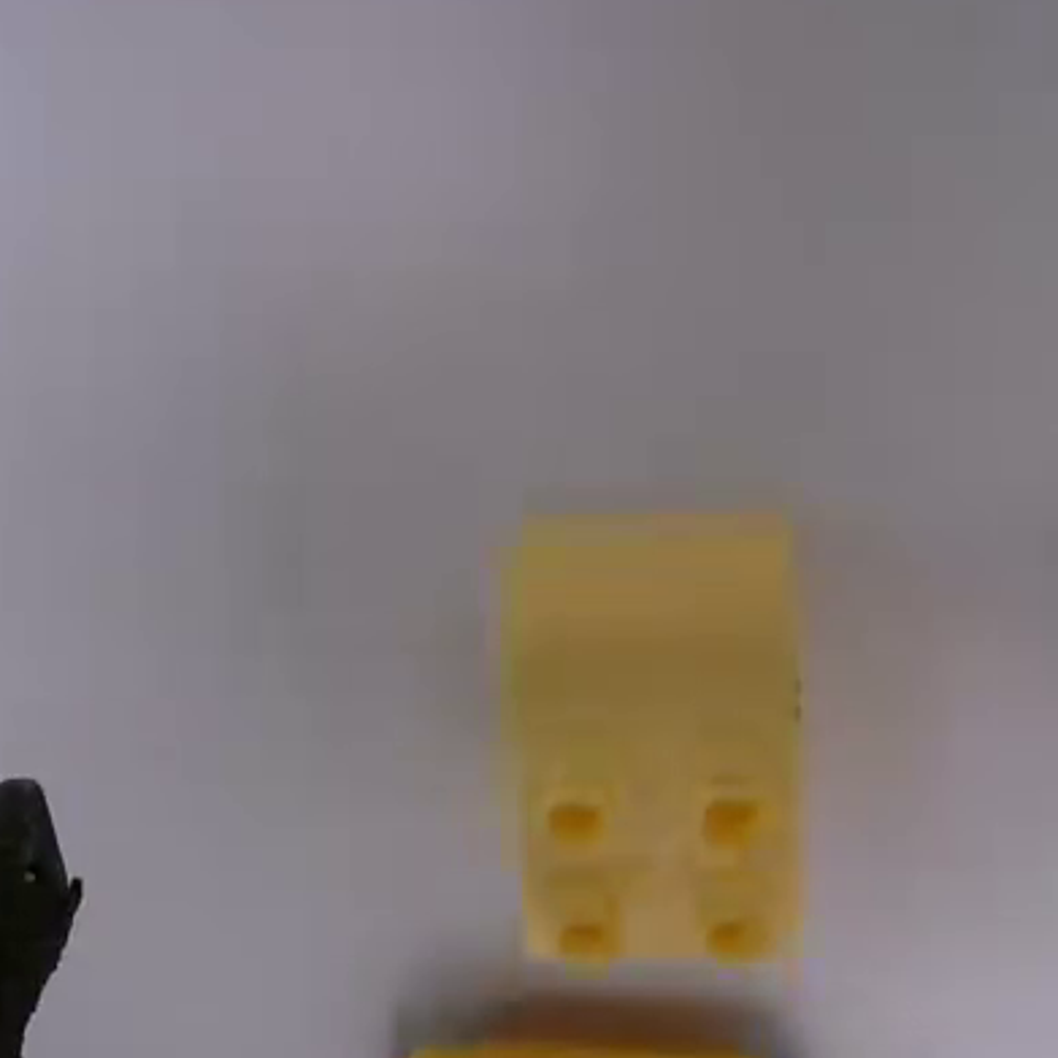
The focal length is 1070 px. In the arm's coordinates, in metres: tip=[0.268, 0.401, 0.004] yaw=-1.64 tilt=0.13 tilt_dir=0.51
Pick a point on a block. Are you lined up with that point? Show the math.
Block: pixel (648, 626)
Going straight down, the gripper lands at: (588, 731)
Gap right in the image ≈ 0.006 m
Gap up in the image ≈ 0.009 m
Image right, in the arm's axes = (cos(yaw), sin(yaw)) = (cos(-1.64), sin(-1.64)) = (-0.069, -0.998)
Image up, in the arm's axes = (-sin(yaw), cos(yaw)) = (0.998, -0.069)
Move = gap right · image right + gap up · image up = 0.006 · (-0.069, -0.998) + 0.009 · (0.998, -0.069) = (0.009, -0.007) m
New position = tip + move = (0.268, 0.401) + (0.009, -0.007) = (0.277, 0.394) m
Length of the move = √(0.009² + (-0.007)²) = 0.011 m
Lined up (within 0.02 m)? 0.011 < 0.02, so yes
